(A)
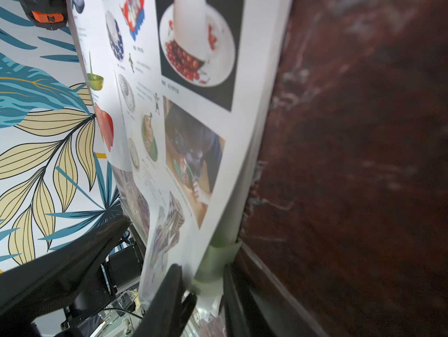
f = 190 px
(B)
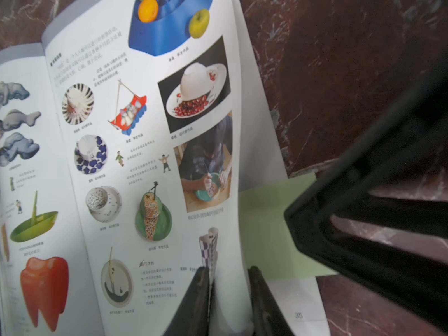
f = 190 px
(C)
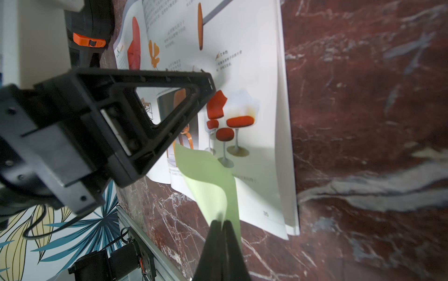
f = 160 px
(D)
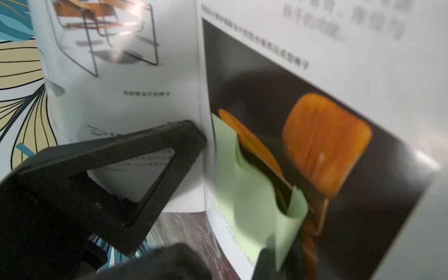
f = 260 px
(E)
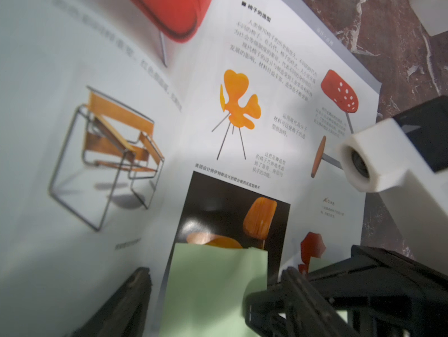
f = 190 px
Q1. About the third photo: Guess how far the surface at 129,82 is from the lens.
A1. 92 mm

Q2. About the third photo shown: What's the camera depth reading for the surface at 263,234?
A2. 130 mm

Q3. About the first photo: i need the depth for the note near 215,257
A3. 86 mm

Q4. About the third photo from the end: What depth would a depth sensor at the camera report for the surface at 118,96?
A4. 91 mm

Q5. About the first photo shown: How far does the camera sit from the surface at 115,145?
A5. 217 mm

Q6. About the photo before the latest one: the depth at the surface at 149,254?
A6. 68 mm

